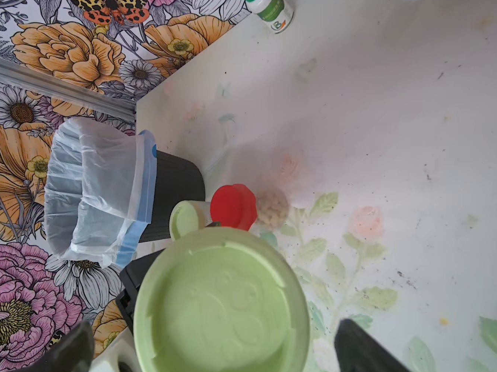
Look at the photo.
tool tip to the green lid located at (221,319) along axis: 1.2 centimeters.
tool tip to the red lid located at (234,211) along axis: 24.2 centimeters.
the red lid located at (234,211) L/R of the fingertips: Right.
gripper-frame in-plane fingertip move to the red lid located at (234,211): Right: 2.6 centimeters, down: 9.8 centimeters.
